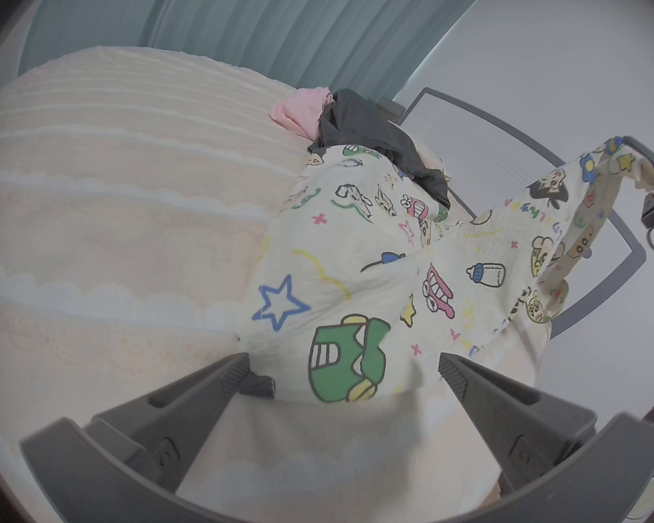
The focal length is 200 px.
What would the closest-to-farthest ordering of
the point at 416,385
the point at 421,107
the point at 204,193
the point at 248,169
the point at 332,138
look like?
the point at 416,385
the point at 204,193
the point at 248,169
the point at 332,138
the point at 421,107

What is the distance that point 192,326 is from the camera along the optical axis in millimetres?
74

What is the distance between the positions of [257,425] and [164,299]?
6.4cm

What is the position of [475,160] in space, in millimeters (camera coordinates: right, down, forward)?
(681, -474, 726)

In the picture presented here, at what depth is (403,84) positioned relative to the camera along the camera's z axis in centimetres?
118.5

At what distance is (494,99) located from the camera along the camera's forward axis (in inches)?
24.43

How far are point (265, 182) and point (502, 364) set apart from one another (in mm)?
314

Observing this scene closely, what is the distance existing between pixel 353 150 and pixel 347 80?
1.515 metres

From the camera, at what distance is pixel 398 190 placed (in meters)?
0.254

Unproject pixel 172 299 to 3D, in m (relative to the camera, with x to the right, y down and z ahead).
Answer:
(-0.068, 0.017, 0.076)

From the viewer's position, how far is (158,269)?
0.263 ft

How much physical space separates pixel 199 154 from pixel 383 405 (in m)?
0.224

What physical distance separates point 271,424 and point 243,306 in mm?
54

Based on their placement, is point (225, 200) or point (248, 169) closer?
point (225, 200)

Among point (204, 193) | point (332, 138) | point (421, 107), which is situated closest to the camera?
point (204, 193)

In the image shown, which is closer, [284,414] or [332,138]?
[284,414]

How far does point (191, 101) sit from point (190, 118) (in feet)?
0.256

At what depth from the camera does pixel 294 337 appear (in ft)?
0.290

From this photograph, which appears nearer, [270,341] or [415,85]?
[270,341]

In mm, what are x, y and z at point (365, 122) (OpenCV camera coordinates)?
(63, -238, 298)

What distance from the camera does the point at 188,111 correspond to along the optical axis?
185 millimetres

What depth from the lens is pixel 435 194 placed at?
496 millimetres

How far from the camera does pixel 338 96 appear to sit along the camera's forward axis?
11.86 inches
